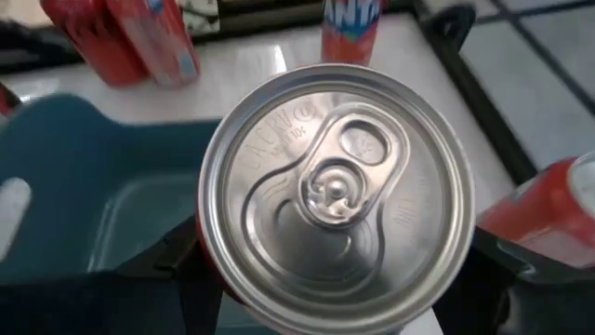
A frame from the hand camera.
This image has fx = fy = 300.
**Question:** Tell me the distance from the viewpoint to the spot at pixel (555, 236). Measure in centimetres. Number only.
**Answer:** 19.2

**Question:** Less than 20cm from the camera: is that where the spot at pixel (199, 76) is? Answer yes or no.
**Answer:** no

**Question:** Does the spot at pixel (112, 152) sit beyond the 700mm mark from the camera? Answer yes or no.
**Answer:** no

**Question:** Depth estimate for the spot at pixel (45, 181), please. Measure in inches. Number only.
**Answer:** 9.2

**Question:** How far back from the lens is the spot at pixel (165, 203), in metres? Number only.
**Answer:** 0.305

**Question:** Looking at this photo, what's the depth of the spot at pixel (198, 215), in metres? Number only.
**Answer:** 0.065

